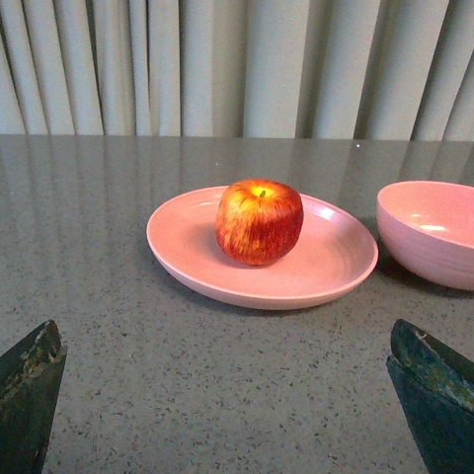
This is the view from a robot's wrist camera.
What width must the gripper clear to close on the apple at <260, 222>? 6.6 cm
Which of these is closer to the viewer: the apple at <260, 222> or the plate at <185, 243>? The apple
